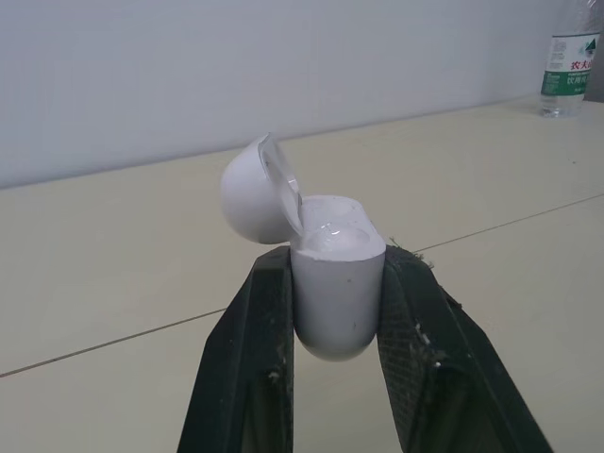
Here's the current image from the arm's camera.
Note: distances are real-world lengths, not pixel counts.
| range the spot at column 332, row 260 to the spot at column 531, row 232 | 299mm |
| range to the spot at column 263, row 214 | 75mm |
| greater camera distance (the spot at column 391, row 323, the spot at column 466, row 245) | The spot at column 466, row 245 |
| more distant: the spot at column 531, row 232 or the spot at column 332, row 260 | The spot at column 531, row 232 |
